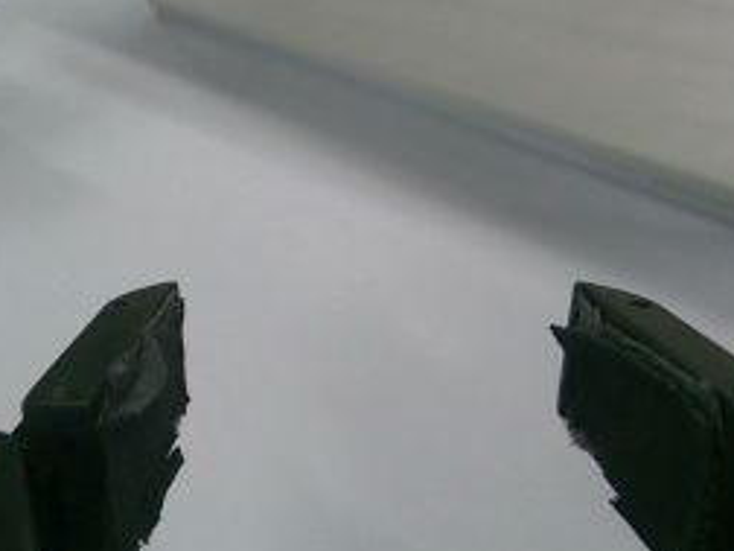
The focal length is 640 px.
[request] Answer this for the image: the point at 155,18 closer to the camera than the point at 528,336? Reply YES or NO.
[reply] NO
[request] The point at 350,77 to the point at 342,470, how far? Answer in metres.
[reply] 0.209 m
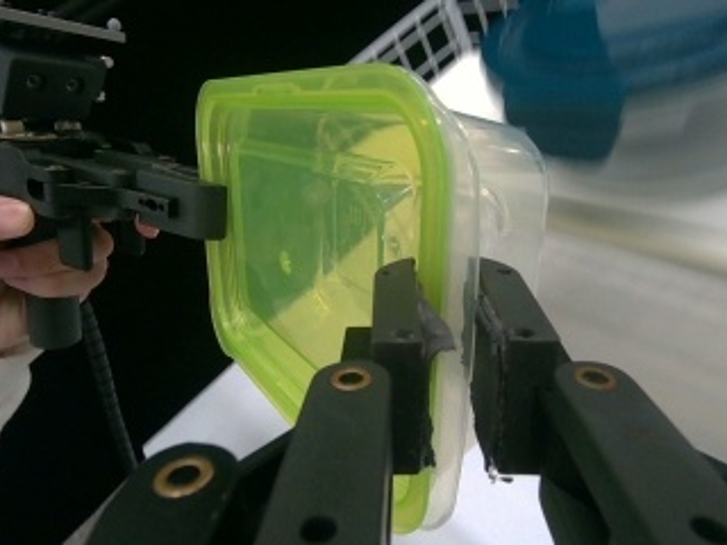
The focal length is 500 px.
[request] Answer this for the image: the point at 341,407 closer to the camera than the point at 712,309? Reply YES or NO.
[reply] YES
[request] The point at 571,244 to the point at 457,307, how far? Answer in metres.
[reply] 0.413 m
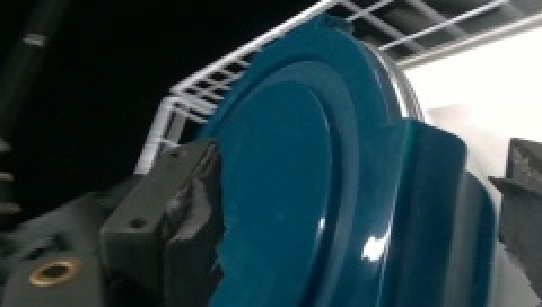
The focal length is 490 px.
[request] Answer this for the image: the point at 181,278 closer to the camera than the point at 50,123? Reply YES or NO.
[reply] YES
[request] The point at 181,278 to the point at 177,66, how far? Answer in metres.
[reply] 1.427 m
